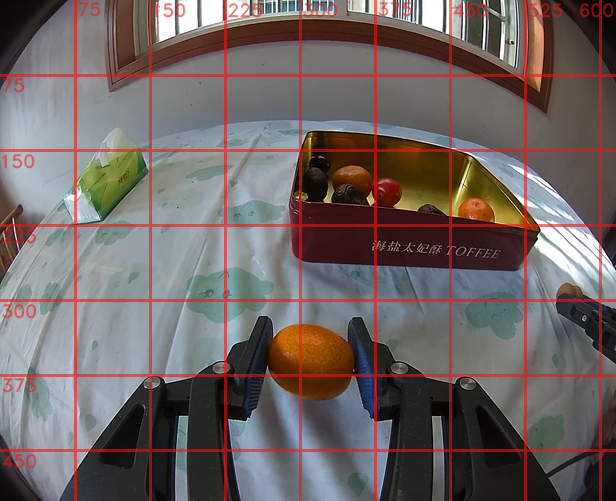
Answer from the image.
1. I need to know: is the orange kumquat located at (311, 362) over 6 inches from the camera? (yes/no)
no
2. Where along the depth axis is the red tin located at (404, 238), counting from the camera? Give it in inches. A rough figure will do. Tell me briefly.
Roughly 6 inches from the viewpoint.
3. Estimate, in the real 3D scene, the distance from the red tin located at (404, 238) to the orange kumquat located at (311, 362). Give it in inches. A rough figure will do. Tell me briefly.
Roughly 4 inches in a straight line.
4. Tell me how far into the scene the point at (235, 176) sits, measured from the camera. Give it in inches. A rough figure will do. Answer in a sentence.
Its depth is about 11 inches.
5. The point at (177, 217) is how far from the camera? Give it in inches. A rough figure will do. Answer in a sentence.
The depth is 9 inches.
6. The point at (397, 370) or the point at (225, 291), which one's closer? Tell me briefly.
Going with the point at (397, 370).
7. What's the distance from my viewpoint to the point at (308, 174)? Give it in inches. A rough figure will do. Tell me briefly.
Somewhere near 8 inches.
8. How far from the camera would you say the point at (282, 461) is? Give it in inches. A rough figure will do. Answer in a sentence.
The camera is 3 inches from the point at (282, 461).
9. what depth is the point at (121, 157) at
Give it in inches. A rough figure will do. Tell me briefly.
Somewhere near 10 inches.
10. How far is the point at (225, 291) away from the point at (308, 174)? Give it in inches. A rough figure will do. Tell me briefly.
Approximately 5 inches.
